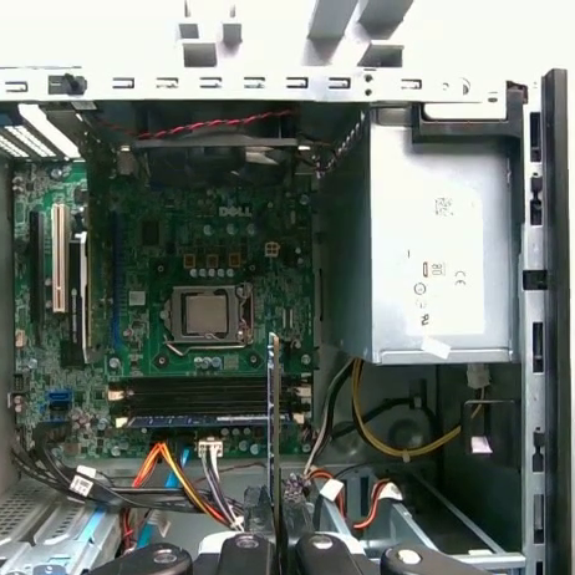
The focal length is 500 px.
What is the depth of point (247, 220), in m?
0.410
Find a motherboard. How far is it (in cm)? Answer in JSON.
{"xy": [153, 293], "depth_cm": 40.7}
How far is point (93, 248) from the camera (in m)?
0.342
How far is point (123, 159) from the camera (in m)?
0.379
